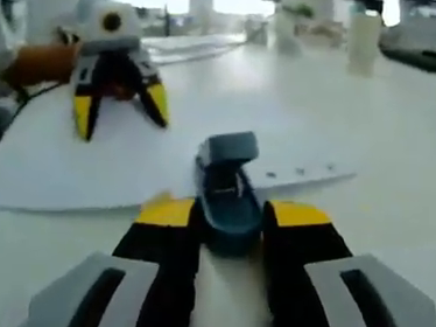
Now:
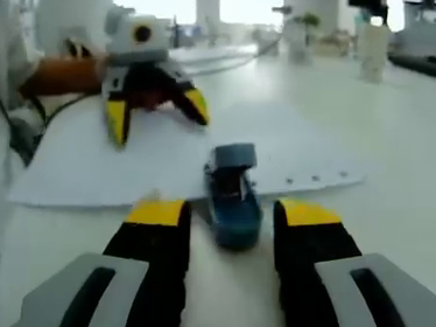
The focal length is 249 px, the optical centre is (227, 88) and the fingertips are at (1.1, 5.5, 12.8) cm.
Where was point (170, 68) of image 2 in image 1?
[139, 58]
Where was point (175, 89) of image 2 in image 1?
[140, 82]
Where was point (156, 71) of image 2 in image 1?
[127, 61]
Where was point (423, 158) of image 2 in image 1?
[417, 158]
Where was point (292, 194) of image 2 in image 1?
[276, 190]
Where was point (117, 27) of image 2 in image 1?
[86, 15]
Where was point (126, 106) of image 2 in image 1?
[92, 100]
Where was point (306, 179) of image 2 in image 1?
[290, 173]
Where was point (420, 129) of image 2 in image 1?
[413, 125]
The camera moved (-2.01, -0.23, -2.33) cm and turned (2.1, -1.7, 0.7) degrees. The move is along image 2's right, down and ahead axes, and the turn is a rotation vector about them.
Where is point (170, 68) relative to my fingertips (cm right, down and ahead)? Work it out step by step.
Match in image 1: (139, 58)
Lens distortion: too large to triangulate
Estimated depth ≈ 31.7 cm
Right of the camera ≈ -7.3 cm
Down from the camera ≈ -2.7 cm
Offset = (right, down, depth) - fingertips = (-7.3, -2.7, 31.7) - (1.1, 5.5, 12.8) = (-8.4, -8.2, 18.9) cm
Between the fingers? no
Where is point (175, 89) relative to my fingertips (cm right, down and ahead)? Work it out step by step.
Match in image 1: (140, 82)
Lens distortion: too large to triangulate
Estimated depth ≈ 29.2 cm
Right of the camera = (x - centre x) * depth / focal length = (175 - 227) * 29.2 / 249 = -6.1 cm
Down from the camera = (y - centre y) * depth / focal length = (89 - 88) * 29.2 / 249 = 0.1 cm
Offset = (right, down, depth) - fingertips = (-6.1, 0.1, 29.2) - (1.1, 5.5, 12.8) = (-7.2, -5.4, 16.4) cm
Between the fingers? no
